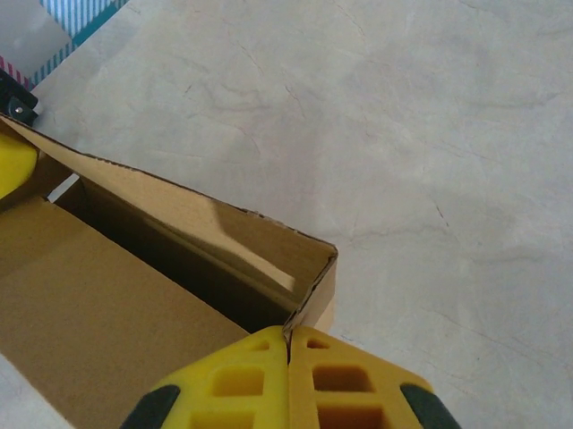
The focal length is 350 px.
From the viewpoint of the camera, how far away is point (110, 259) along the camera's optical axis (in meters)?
0.14

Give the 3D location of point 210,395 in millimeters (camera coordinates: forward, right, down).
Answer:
(62, -13, 32)

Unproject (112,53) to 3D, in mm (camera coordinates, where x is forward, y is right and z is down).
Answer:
(458, -223, -214)

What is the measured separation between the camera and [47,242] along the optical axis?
147mm

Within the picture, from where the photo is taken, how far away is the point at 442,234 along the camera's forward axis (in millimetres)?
254

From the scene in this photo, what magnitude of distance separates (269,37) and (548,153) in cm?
29.5

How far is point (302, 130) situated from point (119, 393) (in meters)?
0.26

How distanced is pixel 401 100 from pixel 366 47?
7.9 cm

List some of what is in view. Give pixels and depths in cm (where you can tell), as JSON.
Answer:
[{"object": "flat brown panel", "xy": [98, 331], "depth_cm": 12.6}, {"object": "side wall", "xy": [315, 288]}]

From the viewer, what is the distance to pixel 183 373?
0.224 feet

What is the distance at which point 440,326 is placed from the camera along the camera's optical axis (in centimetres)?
22.9

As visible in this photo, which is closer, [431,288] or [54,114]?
[431,288]

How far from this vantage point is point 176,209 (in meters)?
0.13

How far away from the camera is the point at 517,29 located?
0.32 meters

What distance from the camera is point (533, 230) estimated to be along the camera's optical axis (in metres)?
0.24

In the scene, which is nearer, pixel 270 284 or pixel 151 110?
pixel 270 284

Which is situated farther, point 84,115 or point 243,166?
point 84,115

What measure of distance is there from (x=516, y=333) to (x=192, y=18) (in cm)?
47.9
